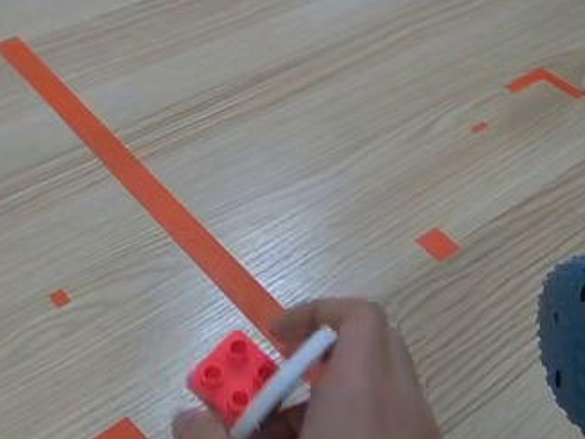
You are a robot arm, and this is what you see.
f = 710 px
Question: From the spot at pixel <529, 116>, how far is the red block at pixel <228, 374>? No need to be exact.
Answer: Taking depth into account, the spot at pixel <529, 116> and the red block at pixel <228, 374> are 33 centimeters apart.

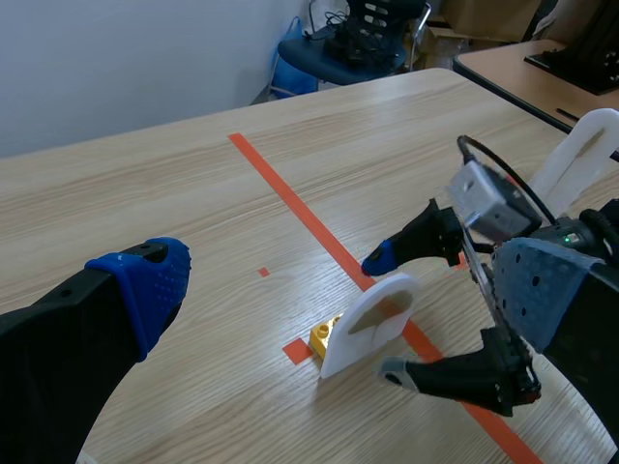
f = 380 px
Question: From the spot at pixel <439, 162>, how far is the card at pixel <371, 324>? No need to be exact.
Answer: Taking depth into account, the spot at pixel <439, 162> and the card at pixel <371, 324> are 34 centimeters apart.

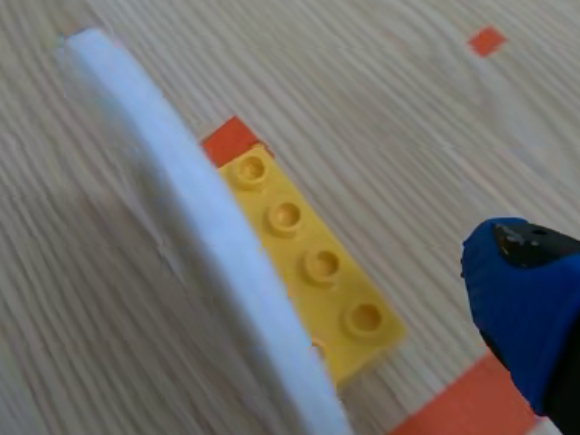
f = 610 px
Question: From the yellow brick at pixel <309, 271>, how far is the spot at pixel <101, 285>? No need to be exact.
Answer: Taking depth into account, the yellow brick at pixel <309, 271> and the spot at pixel <101, 285> are 6 centimeters apart.

